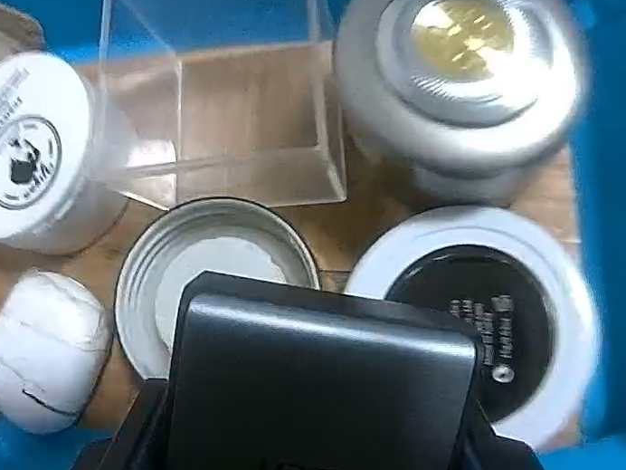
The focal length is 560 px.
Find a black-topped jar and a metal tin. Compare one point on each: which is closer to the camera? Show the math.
Black-topped jar: pixel (475, 302), depth ≈ 14.6 cm
Metal tin: pixel (208, 256), depth ≈ 16.9 cm
Comparison: 14.6 < 16.9
Closer: black-topped jar
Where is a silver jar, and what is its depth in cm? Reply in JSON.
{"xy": [457, 66], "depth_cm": 12.7}
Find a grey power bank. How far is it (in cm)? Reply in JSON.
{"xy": [308, 428], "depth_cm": 9.1}
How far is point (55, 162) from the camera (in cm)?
16.3
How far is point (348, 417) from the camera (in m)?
0.091
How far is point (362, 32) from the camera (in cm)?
13.6
